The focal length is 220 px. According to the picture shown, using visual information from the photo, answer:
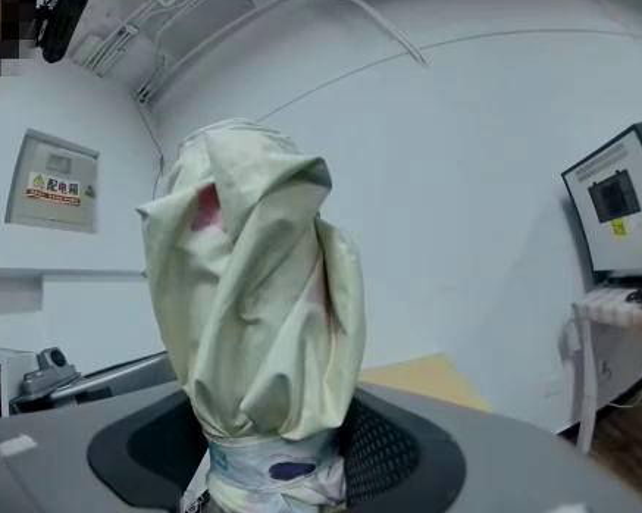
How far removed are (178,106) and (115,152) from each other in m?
0.659

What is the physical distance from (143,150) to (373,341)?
1881 mm

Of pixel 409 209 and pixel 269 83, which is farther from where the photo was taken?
pixel 269 83

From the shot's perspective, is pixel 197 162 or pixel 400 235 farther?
pixel 400 235

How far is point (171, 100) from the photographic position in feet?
4.474

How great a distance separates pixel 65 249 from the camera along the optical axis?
602mm

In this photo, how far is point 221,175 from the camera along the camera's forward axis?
0.060 metres

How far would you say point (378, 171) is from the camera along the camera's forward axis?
977 millimetres

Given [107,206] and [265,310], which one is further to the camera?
[107,206]

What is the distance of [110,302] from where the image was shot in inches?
30.69

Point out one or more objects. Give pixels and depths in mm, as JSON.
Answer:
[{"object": "umbrella", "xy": [253, 343], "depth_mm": 55}]

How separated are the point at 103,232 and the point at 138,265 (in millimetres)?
270

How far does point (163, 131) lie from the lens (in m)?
1.350

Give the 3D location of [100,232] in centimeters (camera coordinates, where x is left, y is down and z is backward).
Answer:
(112.4, -14.9, -80.1)

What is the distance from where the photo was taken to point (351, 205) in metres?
0.994

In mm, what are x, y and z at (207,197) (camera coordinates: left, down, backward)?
(33, -18, -60)

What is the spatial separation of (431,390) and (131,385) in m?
0.708

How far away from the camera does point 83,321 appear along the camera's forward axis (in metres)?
0.617
